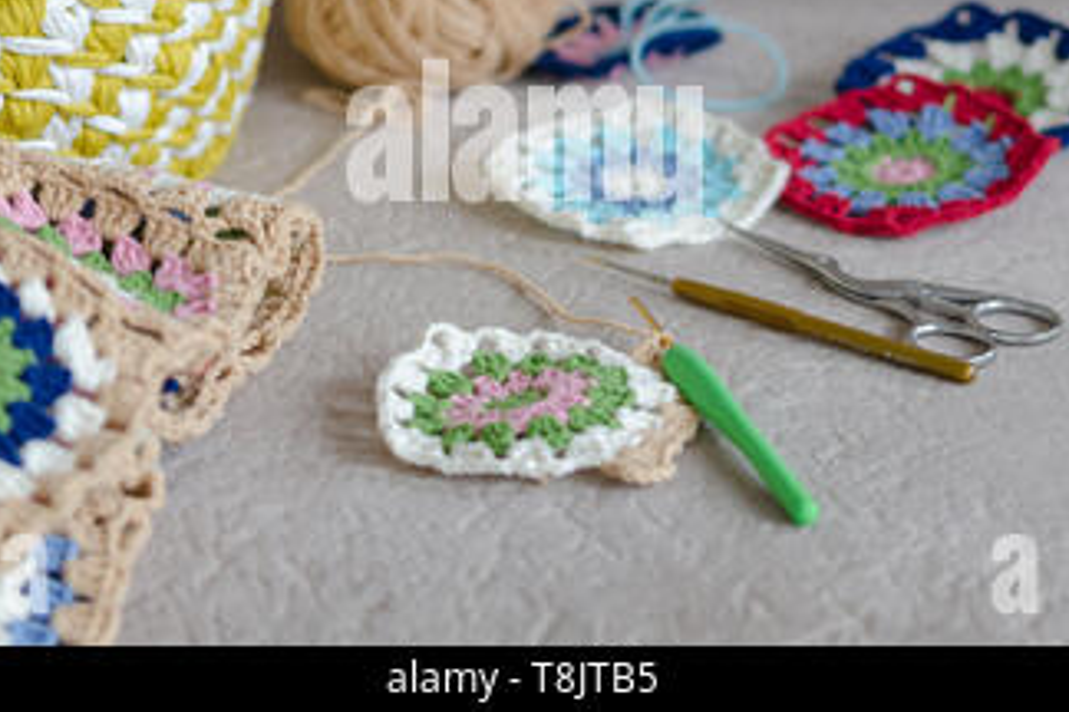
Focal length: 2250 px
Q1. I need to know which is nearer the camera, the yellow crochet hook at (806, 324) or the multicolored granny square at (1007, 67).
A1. yellow crochet hook

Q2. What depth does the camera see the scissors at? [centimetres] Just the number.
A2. 60.1

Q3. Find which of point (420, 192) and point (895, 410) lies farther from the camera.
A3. point (420, 192)

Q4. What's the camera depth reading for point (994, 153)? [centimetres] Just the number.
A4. 67.9

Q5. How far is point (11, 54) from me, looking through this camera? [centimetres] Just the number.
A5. 59.6

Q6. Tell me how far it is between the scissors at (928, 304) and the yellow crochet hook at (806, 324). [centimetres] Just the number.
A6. 3.5

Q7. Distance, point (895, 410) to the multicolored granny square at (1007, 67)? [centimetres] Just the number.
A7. 19.9

